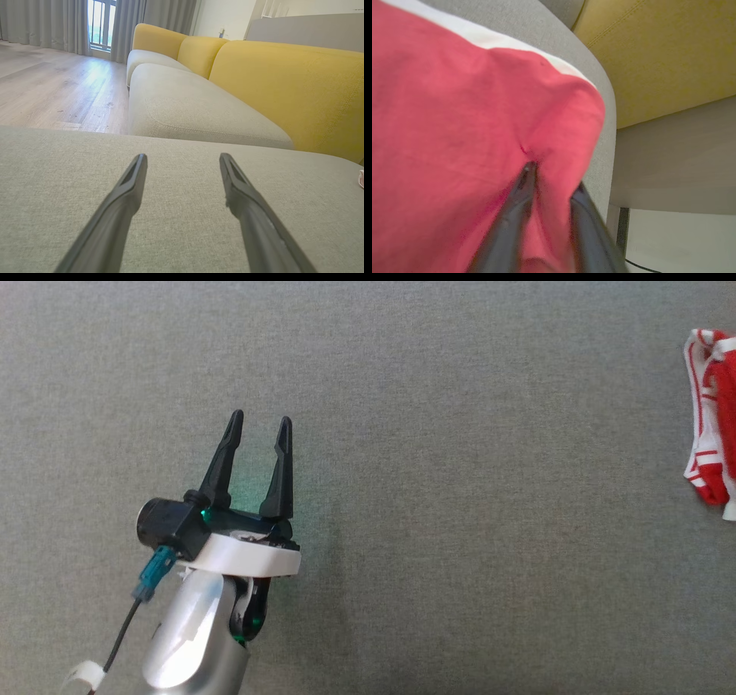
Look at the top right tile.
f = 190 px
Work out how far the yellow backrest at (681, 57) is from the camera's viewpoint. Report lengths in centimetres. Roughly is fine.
Measured from the camera, the yellow backrest at (681, 57) is 33 cm away.
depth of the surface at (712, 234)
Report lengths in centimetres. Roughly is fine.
Measured from the camera, the surface at (712, 234) is 51 cm away.
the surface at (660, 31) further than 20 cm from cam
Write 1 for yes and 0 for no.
1
